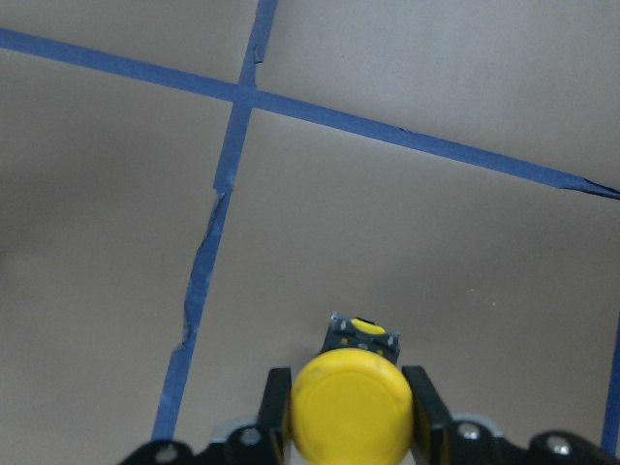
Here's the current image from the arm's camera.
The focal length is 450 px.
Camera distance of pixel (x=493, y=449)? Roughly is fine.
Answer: 11cm
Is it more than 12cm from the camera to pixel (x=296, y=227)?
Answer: yes
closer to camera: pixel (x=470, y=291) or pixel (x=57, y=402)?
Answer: pixel (x=57, y=402)
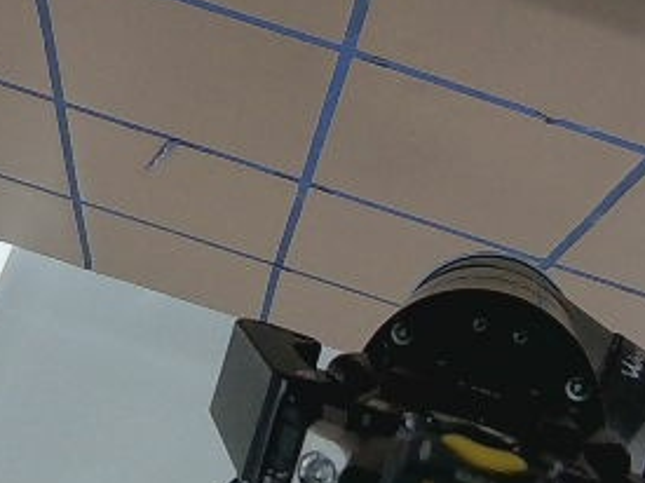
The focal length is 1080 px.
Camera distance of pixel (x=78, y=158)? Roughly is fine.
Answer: 111cm
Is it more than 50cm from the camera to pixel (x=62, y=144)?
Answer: yes
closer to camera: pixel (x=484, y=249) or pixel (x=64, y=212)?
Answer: pixel (x=484, y=249)
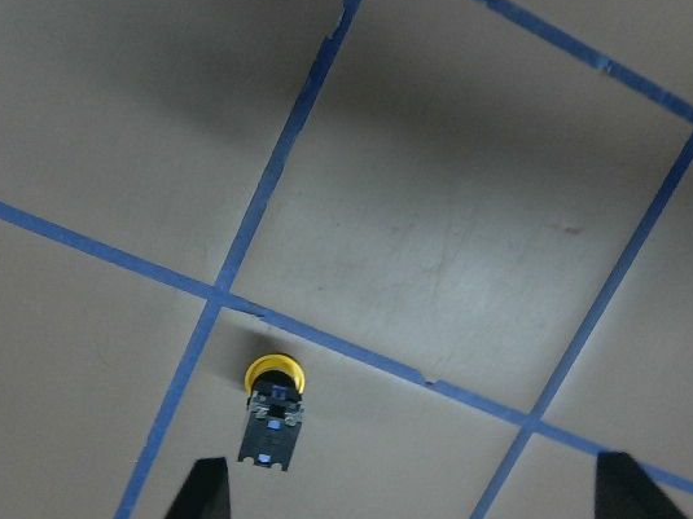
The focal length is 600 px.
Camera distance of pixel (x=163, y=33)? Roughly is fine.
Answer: 35cm
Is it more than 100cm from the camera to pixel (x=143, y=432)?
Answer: no
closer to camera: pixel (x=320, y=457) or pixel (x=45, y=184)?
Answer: pixel (x=45, y=184)
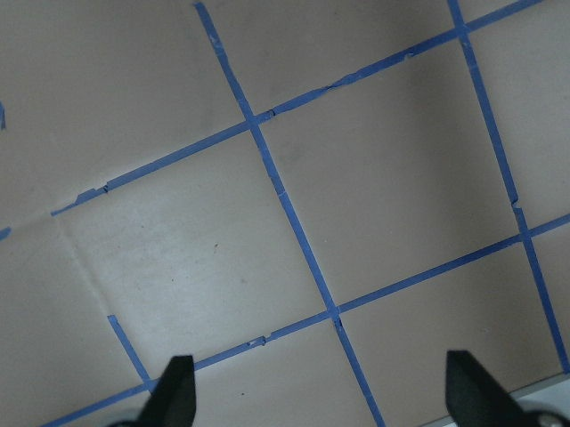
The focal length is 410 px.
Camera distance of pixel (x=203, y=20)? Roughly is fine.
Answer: 42cm
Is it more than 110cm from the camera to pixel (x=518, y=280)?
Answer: no
